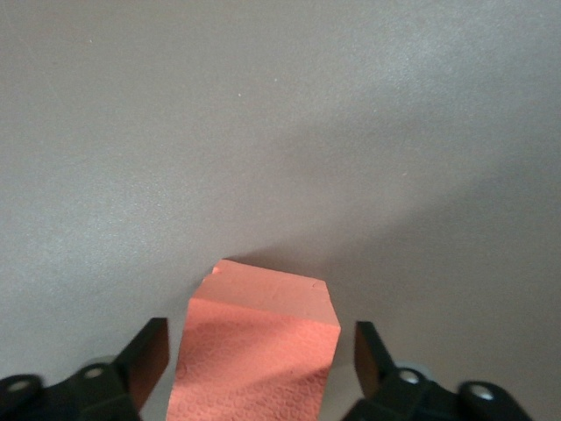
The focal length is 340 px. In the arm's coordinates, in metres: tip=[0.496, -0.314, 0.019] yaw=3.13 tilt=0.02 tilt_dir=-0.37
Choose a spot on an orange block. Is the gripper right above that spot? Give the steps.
Orange block: at (259, 352)
Going straight down, the gripper lands at: (261, 342)
Error right in the picture: about 0.003 m
Error up in the picture: about 0.013 m (as if seen from straight overhead; perspective puts the point's pixel below the landing spot)
Picture right, in the arm's axes = (cos(yaw), sin(yaw)) = (cos(3.13), sin(3.13)) = (-1.000, 0.012)
Picture up, in the arm's axes = (-sin(yaw), cos(yaw)) = (-0.012, -1.000)
Move = error right * picture right + error up * picture up = 0.003 * (-1.000, 0.012) + 0.013 * (-0.012, -1.000) = (-0.003, -0.013) m
Goal = tip + move = (0.496, -0.314) + (-0.003, -0.013) = (0.493, -0.327) m
Distance to move = sqrt((-0.003)^2 + (-0.013)^2) = 0.013 m
Lined up (within 0.02 m)? 0.013 < 0.02, so yes
